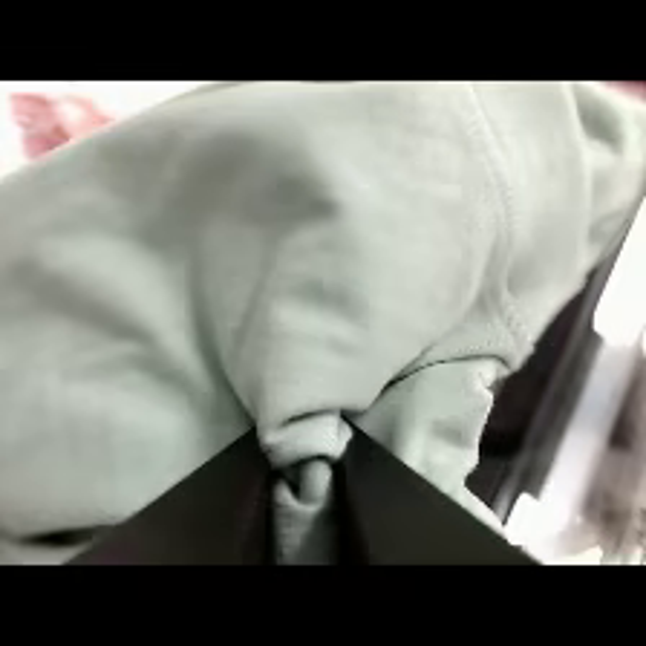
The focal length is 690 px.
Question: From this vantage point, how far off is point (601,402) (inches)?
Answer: approx. 24.9in

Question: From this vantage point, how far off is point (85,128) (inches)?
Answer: approx. 17.4in

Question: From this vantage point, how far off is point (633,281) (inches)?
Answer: approx. 27.5in

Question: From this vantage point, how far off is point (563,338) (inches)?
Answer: approx. 25.0in

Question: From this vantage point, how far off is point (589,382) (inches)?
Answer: approx. 24.9in

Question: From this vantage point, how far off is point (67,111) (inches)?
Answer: approx. 17.3in

